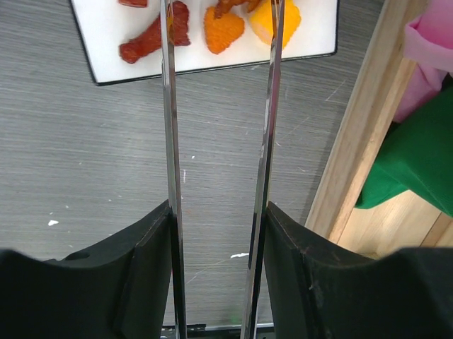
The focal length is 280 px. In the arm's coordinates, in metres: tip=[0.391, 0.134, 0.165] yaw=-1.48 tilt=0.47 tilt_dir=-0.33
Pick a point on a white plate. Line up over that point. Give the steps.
White plate: pixel (107, 24)
Spot straight below the gripper: (190, 127)
Error right in the image ~ -0.062 m
Error up in the image ~ 0.092 m
Image right, in the arm's axes = (cos(yaw), sin(yaw)) = (cos(-1.48), sin(-1.48)) = (0.091, -0.996)
Image up, in the arm's axes = (-sin(yaw), cos(yaw)) = (0.996, 0.091)
Move = error right * image right + error up * image up = -0.062 * (0.091, -0.996) + 0.092 * (0.996, 0.091) = (0.086, 0.070) m
Goal = tip + move = (0.391, 0.134) + (0.086, 0.070) = (0.477, 0.204) m
Distance to move = sqrt(0.086**2 + 0.070**2) = 0.111 m
Lined up before moving (within 0.02 m)? 0.111 >= 0.02, so no
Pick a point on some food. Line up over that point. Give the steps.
Food: pixel (148, 42)
Spot straight below the gripper: (190, 127)
Error right in the image ~ -0.032 m
Error up in the image ~ 0.079 m
Image right, in the arm's axes = (cos(yaw), sin(yaw)) = (cos(-1.48), sin(-1.48)) = (0.091, -0.996)
Image up, in the arm's axes = (-sin(yaw), cos(yaw)) = (0.996, 0.091)
Move = error right * image right + error up * image up = -0.032 * (0.091, -0.996) + 0.079 * (0.996, 0.091) = (0.076, 0.039) m
Goal = tip + move = (0.391, 0.134) + (0.076, 0.039) = (0.467, 0.173) m
Distance to move = sqrt(0.076**2 + 0.039**2) = 0.085 m
Lined up before moving (within 0.02 m)? 0.085 >= 0.02, so no
